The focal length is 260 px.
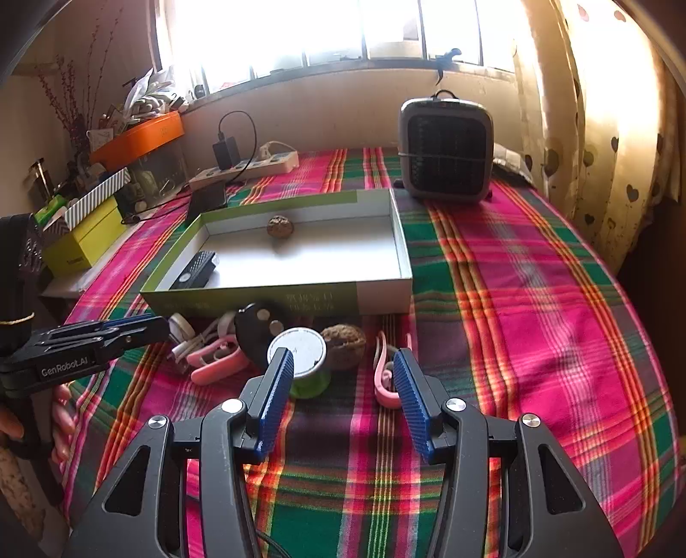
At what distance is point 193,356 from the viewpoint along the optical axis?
0.548 ft

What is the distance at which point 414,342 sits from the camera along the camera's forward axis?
174 millimetres

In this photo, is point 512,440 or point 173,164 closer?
point 512,440

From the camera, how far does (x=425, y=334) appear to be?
0.581 ft

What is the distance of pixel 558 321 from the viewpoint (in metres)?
0.161

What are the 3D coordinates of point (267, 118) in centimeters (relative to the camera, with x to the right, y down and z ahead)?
(-18.2, -42.2, 53.9)

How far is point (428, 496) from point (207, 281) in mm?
263

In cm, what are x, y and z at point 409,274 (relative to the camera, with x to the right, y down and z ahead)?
(4.6, -1.0, 17.4)

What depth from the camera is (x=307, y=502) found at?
106 millimetres

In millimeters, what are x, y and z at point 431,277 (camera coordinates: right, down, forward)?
(78, -9, 216)

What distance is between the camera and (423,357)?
164 millimetres

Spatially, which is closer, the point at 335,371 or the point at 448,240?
the point at 335,371

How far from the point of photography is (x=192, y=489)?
0.108 m

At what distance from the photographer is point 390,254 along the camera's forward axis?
243 millimetres

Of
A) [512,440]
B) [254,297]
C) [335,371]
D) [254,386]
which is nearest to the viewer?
[512,440]

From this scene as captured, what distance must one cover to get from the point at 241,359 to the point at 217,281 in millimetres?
115

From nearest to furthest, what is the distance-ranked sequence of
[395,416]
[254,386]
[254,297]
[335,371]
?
[254,386] → [395,416] → [335,371] → [254,297]

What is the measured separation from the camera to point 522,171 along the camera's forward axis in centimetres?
34.6

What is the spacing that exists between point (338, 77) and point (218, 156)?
1.060 ft

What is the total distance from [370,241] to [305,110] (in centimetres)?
47.2

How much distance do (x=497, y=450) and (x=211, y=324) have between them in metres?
0.208

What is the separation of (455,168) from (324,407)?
0.941ft

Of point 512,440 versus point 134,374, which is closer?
point 512,440
